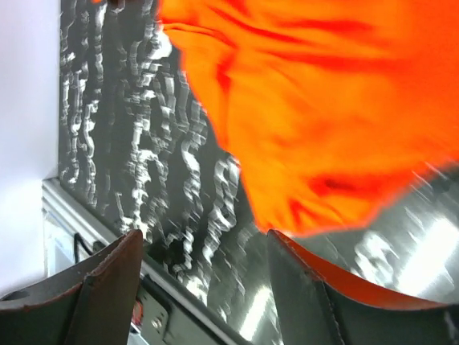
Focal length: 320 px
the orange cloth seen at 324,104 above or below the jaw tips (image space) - Above.
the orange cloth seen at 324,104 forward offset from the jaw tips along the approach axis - 12.8 centimetres.
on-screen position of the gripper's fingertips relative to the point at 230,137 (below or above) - Below.
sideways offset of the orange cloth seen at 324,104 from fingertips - Right: 9.3 centimetres.
